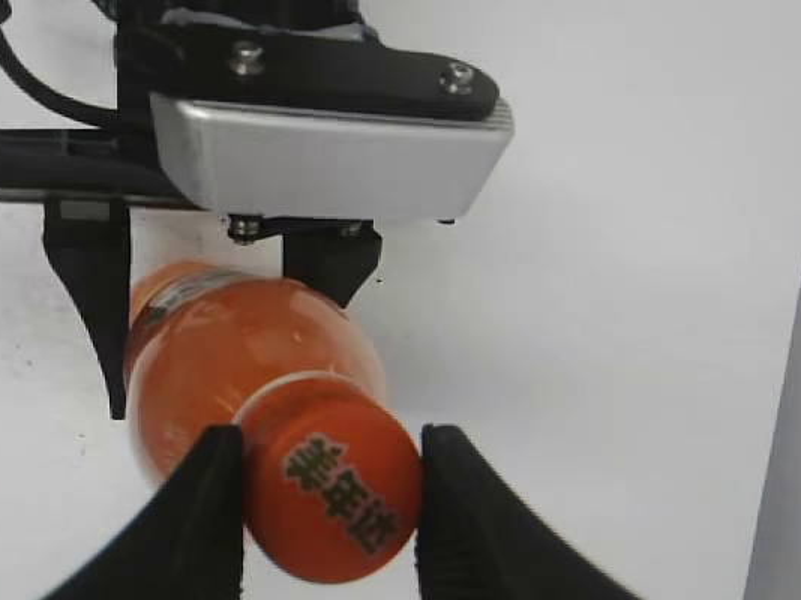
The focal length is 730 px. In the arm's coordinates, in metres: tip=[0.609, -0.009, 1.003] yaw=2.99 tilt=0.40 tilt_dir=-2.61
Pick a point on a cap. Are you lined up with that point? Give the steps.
Cap: pixel (335, 492)
Going straight down, the gripper lands at: (333, 487)
Offset right in the picture ≈ -0.004 m
Offset up in the picture ≈ 0.004 m
Picture right, in the arm's axes = (cos(yaw), sin(yaw)) = (cos(2.99), sin(2.99)) = (-0.989, 0.151)
Picture up, in the arm's axes = (-sin(yaw), cos(yaw)) = (-0.151, -0.989)
Move = offset right * picture right + offset up * picture up = -0.004 * (-0.989, 0.151) + 0.004 * (-0.151, -0.989) = (0.003, -0.005) m
New position = tip + move = (0.609, -0.009) + (0.003, -0.005) = (0.612, -0.014) m
Distance to move = sqrt(0.003^2 + (-0.005)^2) = 0.006 m
Lined up (within 0.02 m)? 0.006 < 0.02, so yes
